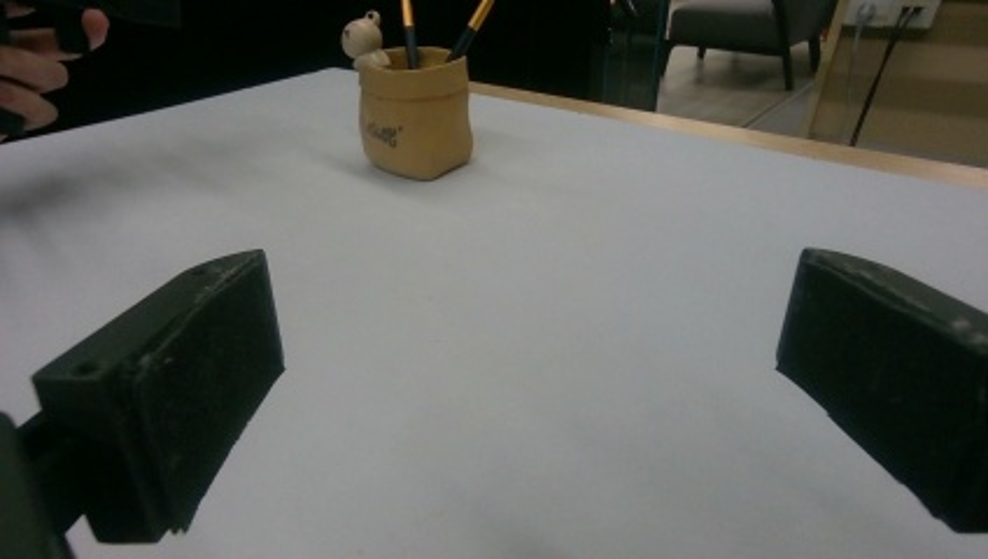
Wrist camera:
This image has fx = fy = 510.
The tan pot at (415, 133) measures 8 centimetres across.
